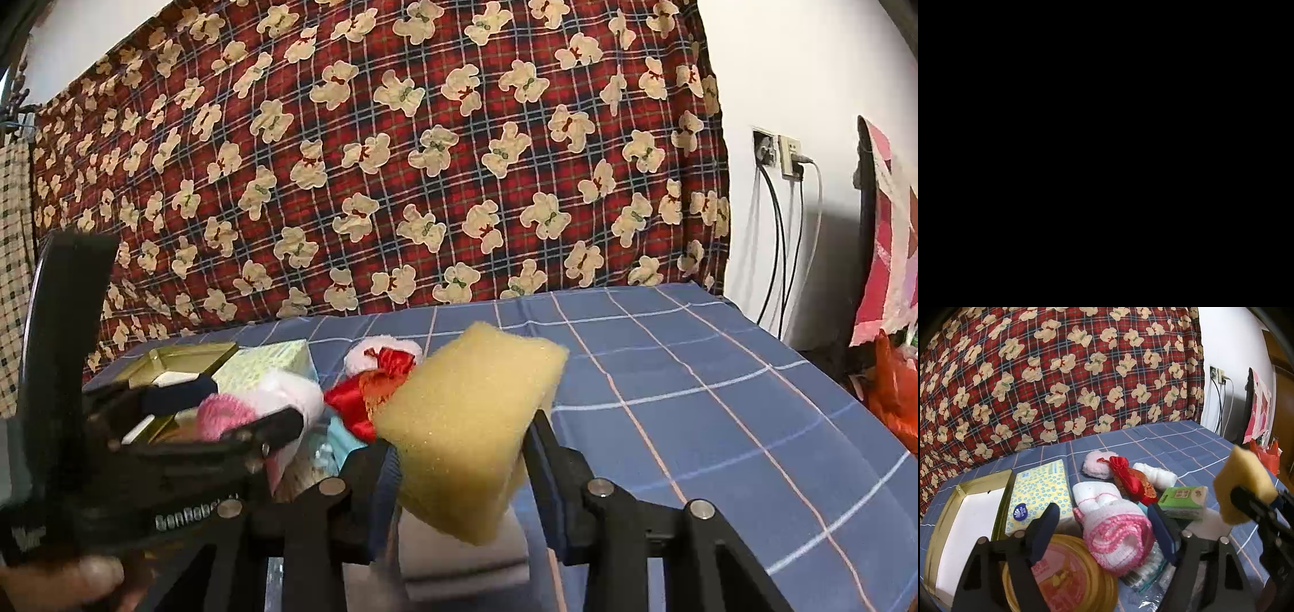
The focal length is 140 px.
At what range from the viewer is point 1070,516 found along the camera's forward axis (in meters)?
0.147

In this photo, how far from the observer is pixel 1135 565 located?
3.74 inches

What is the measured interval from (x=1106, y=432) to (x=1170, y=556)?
1.465 ft

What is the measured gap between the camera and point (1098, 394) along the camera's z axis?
0.409 meters

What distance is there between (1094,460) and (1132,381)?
32.8 centimetres

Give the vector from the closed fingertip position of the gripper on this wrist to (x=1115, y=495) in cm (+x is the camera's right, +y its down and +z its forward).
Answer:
(1.2, -0.6, 1.0)

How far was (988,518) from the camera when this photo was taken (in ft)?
0.634

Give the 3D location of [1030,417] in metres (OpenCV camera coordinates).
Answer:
(-0.215, -0.148, 0.368)

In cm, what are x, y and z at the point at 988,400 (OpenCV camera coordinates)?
(-32.8, -19.0, 28.0)

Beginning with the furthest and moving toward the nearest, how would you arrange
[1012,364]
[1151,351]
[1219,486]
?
[1151,351], [1012,364], [1219,486]

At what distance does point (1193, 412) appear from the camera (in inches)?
20.16

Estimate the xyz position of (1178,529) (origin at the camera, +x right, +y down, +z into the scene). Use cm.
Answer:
(4.7, 3.9, 7.5)

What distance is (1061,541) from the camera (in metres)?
0.120

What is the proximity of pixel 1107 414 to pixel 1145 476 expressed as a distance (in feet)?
1.026

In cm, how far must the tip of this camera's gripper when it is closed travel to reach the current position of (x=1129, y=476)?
6.5

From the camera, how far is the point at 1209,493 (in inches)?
8.16

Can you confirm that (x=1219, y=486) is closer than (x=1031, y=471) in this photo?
Yes

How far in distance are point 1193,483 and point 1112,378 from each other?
379 mm

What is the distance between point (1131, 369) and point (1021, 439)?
1.390ft

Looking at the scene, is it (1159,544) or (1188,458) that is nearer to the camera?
(1159,544)

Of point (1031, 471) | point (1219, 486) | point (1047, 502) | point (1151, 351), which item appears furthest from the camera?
point (1151, 351)

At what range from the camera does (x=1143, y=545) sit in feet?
0.315

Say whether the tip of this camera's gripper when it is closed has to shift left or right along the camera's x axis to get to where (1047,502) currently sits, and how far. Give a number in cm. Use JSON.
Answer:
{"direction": "left", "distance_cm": 6.7}

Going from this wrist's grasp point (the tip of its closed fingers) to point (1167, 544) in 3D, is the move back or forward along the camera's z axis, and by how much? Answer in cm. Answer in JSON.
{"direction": "back", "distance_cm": 6.0}

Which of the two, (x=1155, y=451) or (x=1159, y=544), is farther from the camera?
(x=1155, y=451)

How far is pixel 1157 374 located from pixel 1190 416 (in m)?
0.260

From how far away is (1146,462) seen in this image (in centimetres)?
30.6
